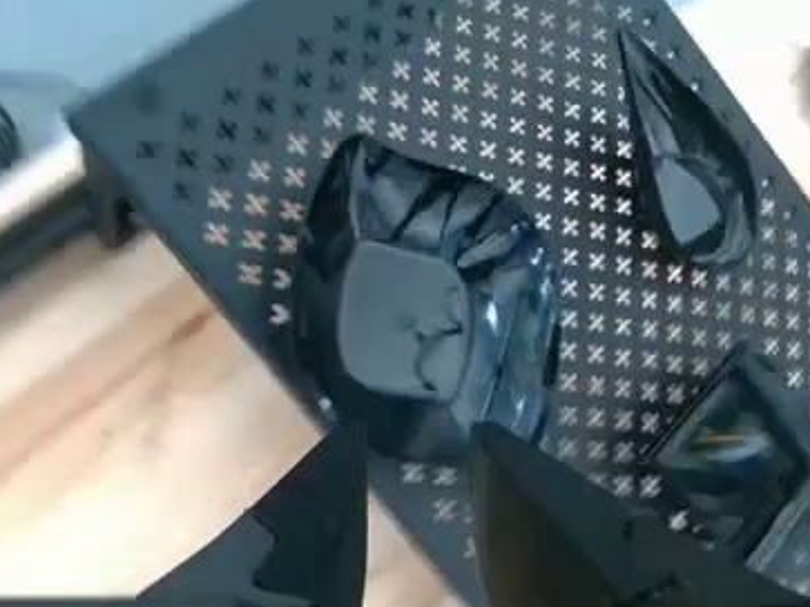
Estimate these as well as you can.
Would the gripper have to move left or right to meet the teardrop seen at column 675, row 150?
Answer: right
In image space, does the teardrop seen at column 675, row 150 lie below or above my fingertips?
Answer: above
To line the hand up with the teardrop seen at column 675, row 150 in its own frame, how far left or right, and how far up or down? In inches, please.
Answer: 4.1 in right, 1.2 in up
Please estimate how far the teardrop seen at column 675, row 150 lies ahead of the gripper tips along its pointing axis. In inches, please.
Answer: 6.7 in
